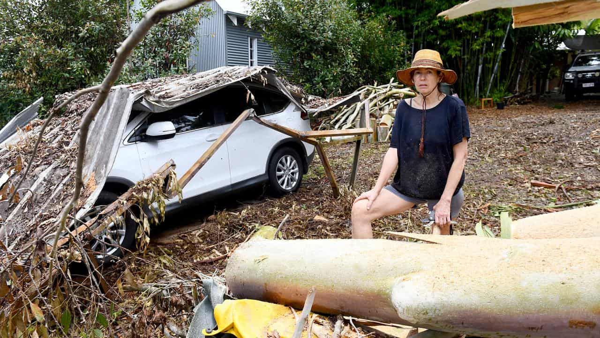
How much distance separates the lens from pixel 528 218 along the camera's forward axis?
272 cm

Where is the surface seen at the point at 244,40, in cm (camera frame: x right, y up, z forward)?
(-197, 455, 1551)

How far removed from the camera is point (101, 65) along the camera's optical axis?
9.71 m

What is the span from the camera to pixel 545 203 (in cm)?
557

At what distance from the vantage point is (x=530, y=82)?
18781 mm

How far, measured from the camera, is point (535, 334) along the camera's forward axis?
1483mm

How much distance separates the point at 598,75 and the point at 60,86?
16.9 m

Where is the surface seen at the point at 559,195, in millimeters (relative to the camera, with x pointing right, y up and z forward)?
(3474, -348, 5844)

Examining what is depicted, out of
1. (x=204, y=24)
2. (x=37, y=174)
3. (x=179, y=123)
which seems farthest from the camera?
(x=204, y=24)

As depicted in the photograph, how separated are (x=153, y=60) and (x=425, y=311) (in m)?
9.51

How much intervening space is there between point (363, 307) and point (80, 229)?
240 cm

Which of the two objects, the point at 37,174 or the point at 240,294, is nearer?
the point at 240,294

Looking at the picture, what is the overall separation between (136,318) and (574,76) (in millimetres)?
17782

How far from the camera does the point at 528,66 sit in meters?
18.1

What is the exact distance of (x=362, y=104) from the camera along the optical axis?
35.0ft

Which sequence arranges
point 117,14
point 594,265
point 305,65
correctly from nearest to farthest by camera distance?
1. point 594,265
2. point 117,14
3. point 305,65

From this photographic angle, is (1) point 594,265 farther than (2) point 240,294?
No

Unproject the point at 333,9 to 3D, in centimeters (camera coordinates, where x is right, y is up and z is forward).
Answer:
(87, 415, 1139)

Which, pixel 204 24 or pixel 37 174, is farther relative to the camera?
pixel 204 24

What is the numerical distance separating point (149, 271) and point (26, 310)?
1.27 m

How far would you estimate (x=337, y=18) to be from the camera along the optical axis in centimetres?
1134

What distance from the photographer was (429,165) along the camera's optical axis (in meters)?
2.99

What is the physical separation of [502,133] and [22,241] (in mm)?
9759
